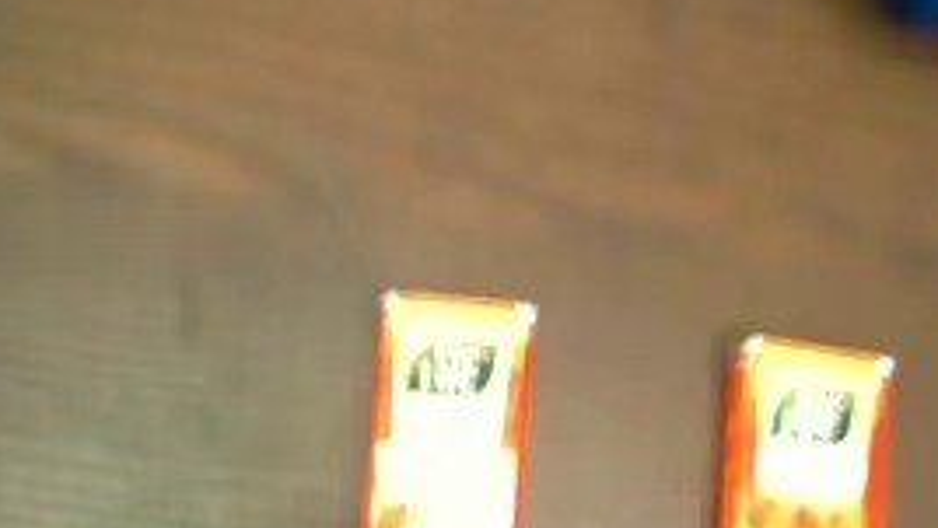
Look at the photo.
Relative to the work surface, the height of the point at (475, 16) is zero inches.
